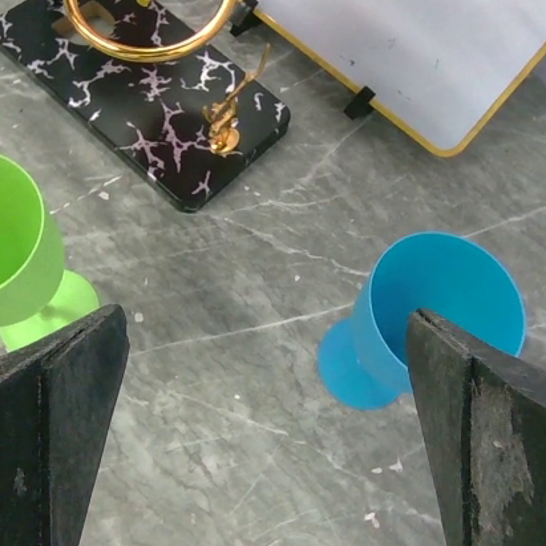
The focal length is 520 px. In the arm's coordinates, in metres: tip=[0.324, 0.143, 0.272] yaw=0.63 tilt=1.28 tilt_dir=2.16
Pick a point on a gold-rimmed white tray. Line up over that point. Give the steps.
Gold-rimmed white tray: pixel (433, 24)
Where the gripper would land: (236, 411)
Error right in the image ≈ 0.160 m
Error up in the image ≈ 0.329 m
Image right, in the arm's axes = (cos(yaw), sin(yaw)) = (cos(0.63), sin(0.63)) = (0.808, 0.589)
Image up, in the arm's axes = (-sin(yaw), cos(yaw)) = (-0.589, 0.808)
Move = error right × image right + error up × image up = 0.160 × (0.808, 0.589) + 0.329 × (-0.589, 0.808) = (-0.065, 0.360) m
Target = tip + move = (0.324, 0.143) + (-0.065, 0.360) = (0.259, 0.503) m
Length of the move = √((-0.065)² + 0.360²) = 0.366 m
Already lined up (within 0.02 m)? 0.366 ≥ 0.02, so no
